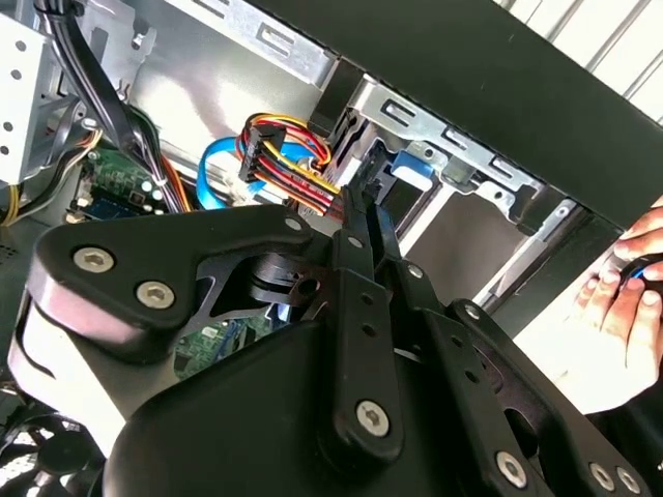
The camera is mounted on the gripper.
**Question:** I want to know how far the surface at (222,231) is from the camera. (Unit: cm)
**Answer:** ~9.7 cm

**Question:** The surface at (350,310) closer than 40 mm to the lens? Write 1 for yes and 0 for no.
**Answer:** 0

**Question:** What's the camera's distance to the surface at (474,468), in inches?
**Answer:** ~2.6 in

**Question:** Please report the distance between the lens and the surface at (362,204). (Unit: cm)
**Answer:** ~15.6 cm

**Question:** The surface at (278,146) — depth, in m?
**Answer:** ~0.170 m

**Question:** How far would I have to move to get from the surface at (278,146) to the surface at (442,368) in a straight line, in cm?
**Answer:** ~11.6 cm

